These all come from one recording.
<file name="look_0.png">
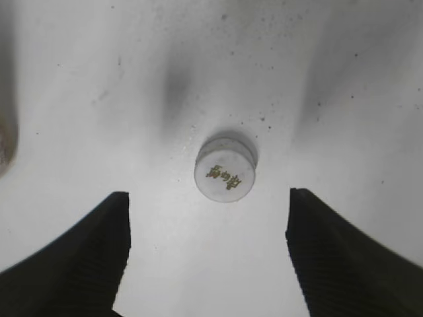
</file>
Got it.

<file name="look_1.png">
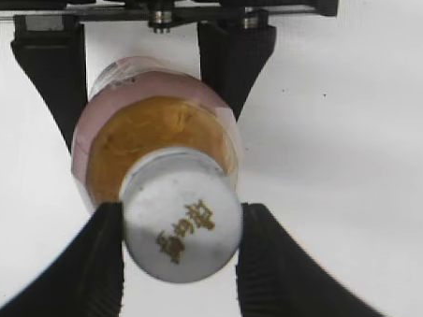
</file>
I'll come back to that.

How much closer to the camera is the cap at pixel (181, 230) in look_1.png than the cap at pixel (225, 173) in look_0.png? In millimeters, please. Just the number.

43

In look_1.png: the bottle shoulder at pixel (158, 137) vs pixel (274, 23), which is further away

pixel (274, 23)

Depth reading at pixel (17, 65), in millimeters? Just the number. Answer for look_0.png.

159

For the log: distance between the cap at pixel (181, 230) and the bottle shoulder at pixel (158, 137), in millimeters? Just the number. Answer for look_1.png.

38

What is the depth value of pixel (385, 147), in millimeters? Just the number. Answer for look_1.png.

351

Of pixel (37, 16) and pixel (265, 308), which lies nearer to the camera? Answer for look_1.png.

pixel (265, 308)

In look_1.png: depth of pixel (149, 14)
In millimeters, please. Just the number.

149

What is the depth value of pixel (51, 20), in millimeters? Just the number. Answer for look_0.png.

148

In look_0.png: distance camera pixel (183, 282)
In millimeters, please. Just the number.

203

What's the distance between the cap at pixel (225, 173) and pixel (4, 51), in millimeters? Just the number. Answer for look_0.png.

122

